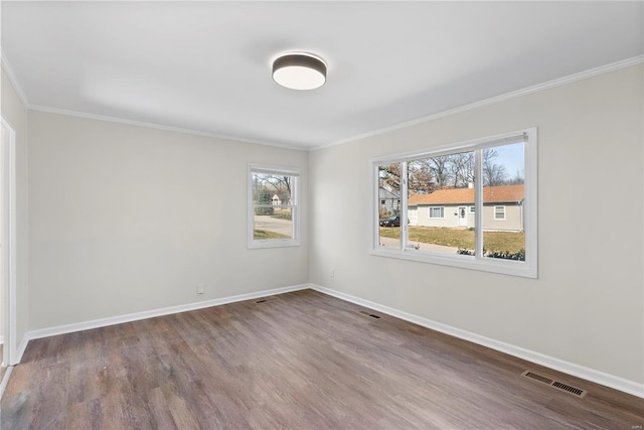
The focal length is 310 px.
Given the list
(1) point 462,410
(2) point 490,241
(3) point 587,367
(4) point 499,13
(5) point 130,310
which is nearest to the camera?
(4) point 499,13

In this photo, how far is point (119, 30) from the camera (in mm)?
2014

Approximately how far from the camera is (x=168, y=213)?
432 centimetres

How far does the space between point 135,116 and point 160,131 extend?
17.5 inches

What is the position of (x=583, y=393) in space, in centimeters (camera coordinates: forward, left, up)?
(241, -203, -139)

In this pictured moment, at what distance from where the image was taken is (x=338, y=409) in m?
2.24

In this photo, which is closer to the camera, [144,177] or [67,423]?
[67,423]

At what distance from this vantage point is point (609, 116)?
8.27 feet

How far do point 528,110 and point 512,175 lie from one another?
634mm

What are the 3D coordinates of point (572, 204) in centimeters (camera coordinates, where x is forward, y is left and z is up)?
(272, -220, 9)

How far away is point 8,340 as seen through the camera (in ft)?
9.07

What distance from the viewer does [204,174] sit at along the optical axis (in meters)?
4.63

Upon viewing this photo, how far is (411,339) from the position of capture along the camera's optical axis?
11.3ft

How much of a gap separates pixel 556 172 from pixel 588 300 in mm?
1132

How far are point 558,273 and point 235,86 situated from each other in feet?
11.2

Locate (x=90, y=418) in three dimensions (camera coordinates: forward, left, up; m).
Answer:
(2.13, 1.60, -1.40)

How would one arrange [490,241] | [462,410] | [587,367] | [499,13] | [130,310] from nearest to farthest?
[499,13] → [462,410] → [587,367] → [490,241] → [130,310]

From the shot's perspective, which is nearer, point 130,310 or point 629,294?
point 629,294

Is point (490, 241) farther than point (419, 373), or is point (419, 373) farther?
point (490, 241)

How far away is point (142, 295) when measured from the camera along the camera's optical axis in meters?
4.13

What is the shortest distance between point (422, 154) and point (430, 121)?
410 millimetres

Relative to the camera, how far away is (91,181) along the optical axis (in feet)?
12.4

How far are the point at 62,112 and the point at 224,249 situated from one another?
2595 millimetres
